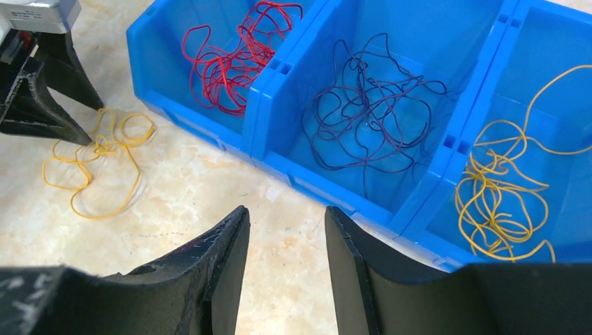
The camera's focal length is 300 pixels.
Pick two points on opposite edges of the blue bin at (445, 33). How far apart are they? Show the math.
Physical span ≈ 15.1 cm
Opposite edges: (299, 40), (464, 125)
Apparent span = √((464 - 299)² + (125 - 40)²) = 186 px
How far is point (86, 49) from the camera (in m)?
0.425
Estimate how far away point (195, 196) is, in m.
0.336
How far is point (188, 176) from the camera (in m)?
0.345
